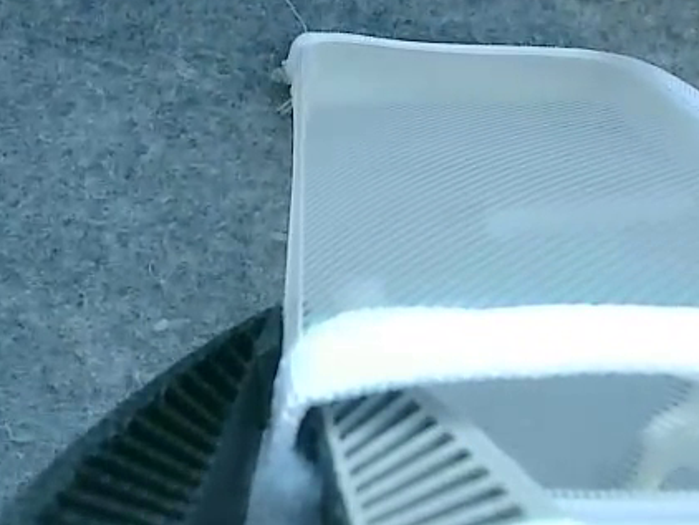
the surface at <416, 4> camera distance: 11.1 in
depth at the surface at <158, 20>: 10.9 in
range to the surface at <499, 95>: 10.0 in
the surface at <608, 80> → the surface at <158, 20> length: 6.8 in
